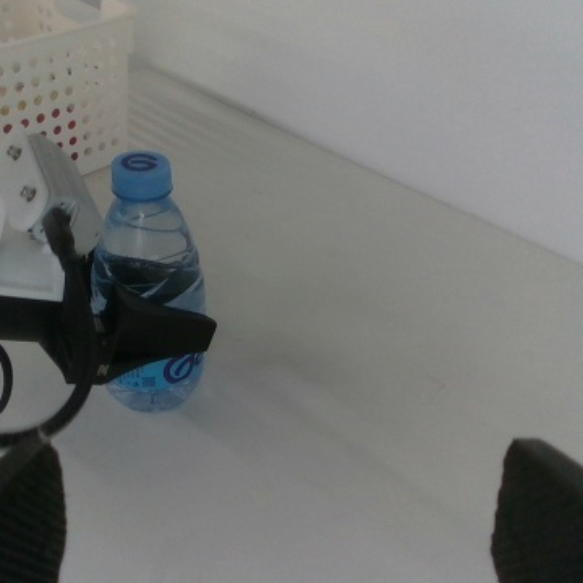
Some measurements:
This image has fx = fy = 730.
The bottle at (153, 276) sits 29 cm from the gripper's fingertips.
